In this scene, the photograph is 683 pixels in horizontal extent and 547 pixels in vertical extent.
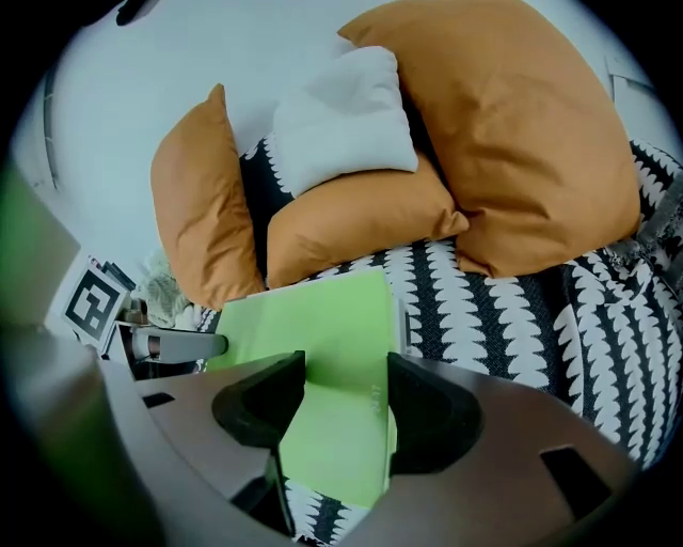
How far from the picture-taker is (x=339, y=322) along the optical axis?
10.6 centimetres

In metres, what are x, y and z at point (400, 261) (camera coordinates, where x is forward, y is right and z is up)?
(0.235, 0.084, 0.023)

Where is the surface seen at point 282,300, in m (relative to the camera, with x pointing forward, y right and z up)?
(0.133, -0.055, -0.021)

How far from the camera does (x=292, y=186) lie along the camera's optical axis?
272mm

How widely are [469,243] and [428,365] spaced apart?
0.586 ft

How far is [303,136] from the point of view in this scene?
19.6cm

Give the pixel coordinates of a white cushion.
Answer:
(342, 116)

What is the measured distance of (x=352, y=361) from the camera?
0.094 meters

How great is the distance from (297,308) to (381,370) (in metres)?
0.077

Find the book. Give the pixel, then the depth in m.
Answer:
(319, 321), 0.112 m

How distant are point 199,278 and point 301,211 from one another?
26.4 centimetres

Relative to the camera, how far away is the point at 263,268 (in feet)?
1.126

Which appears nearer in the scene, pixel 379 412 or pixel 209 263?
pixel 379 412

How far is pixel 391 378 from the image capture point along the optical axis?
80 mm

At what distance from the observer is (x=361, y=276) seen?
0.114m

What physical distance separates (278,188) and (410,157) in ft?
0.972

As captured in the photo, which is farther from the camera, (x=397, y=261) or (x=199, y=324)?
(x=199, y=324)

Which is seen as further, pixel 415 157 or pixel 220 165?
pixel 220 165

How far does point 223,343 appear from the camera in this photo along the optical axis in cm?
13.5
